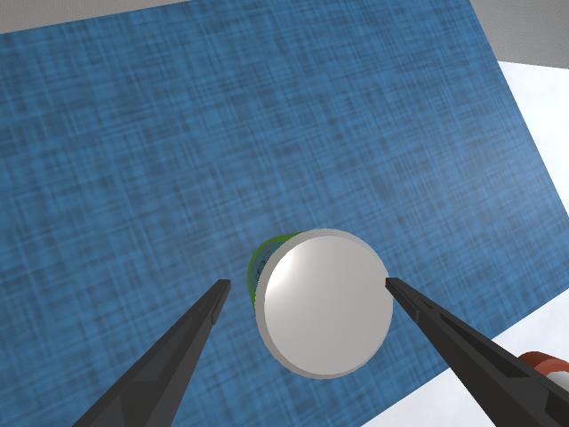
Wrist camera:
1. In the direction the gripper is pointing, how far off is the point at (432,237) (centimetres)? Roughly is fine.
15 centimetres
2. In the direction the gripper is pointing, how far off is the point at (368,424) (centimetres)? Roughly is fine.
8 centimetres
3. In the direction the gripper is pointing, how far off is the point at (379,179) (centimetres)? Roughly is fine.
15 centimetres
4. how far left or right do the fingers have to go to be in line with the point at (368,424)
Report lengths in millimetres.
Right by 67 millimetres
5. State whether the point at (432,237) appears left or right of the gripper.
Right
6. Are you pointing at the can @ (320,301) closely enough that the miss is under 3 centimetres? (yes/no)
Yes
